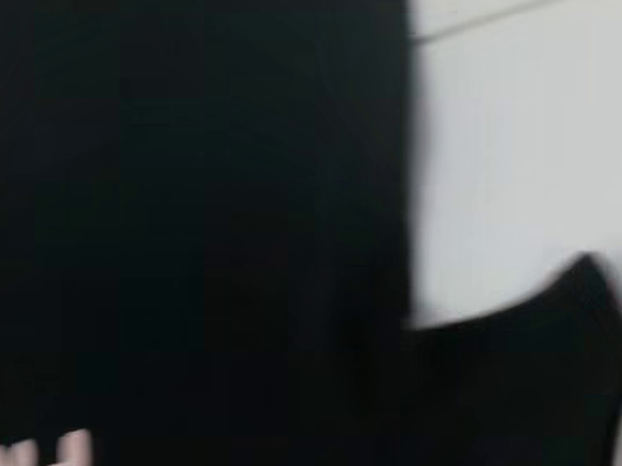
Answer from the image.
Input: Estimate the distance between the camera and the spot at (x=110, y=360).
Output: The z-distance from the camera to the spot at (x=110, y=360) is 395 mm.
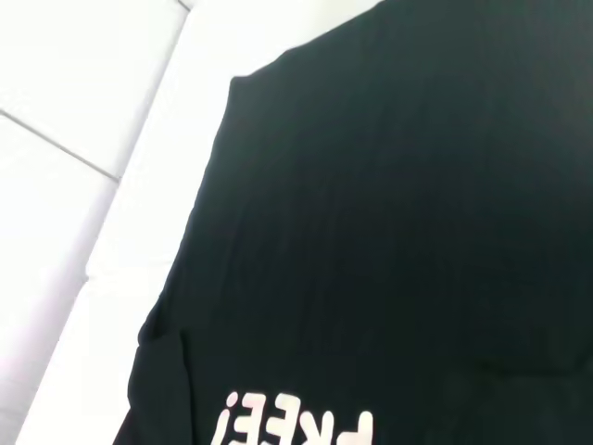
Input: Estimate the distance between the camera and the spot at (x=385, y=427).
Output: The z-distance from the camera to the spot at (x=385, y=427) is 391 mm.
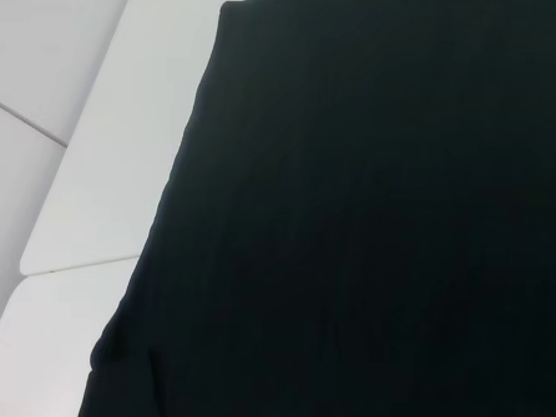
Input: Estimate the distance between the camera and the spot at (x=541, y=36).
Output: The z-distance from the camera to the spot at (x=541, y=36) is 473 mm.
